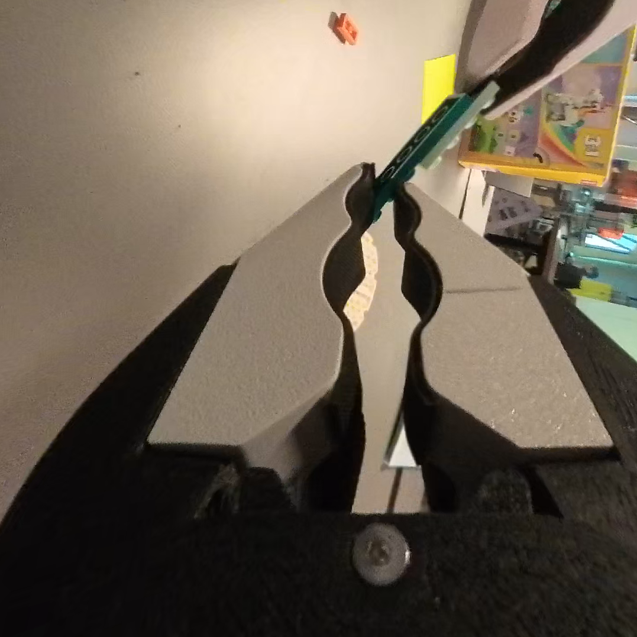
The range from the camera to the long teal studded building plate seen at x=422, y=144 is 5.2 inches.
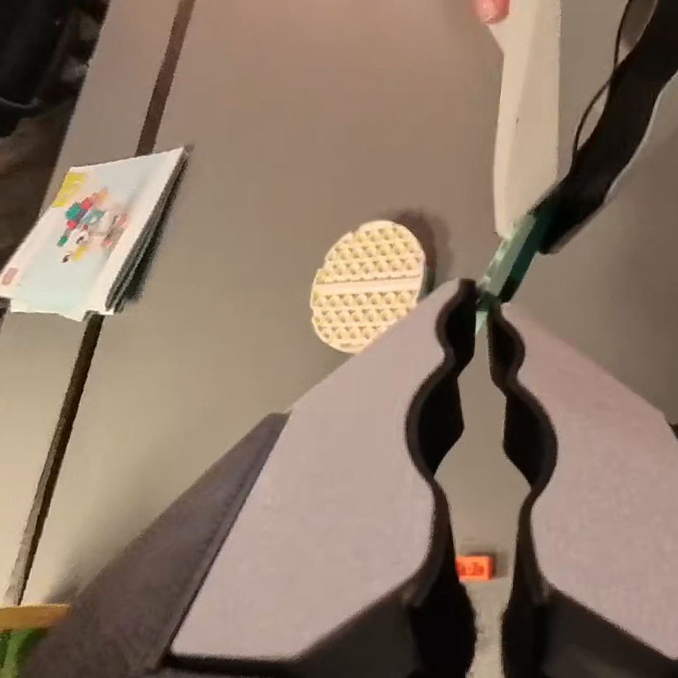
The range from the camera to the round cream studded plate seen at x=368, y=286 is 11.8 inches.
